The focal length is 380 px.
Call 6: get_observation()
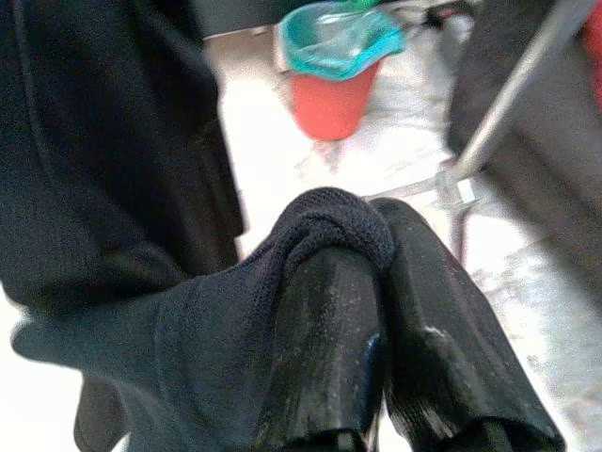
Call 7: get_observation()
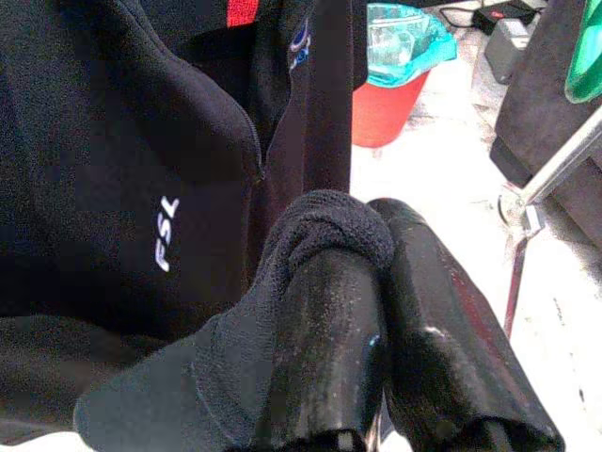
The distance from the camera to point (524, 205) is 46.9 cm.
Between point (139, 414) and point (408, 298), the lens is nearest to point (408, 298).
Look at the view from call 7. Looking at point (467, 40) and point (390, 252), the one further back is point (467, 40).
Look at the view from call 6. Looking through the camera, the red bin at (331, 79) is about 80.6 cm away.
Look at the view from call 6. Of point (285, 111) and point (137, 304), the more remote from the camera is point (285, 111).
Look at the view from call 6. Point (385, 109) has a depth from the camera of 109.1 cm.
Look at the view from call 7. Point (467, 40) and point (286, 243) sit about 140.6 cm from each other.
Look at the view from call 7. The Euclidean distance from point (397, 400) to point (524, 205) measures 48.5 cm.
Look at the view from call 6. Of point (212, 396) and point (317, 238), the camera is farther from point (212, 396).
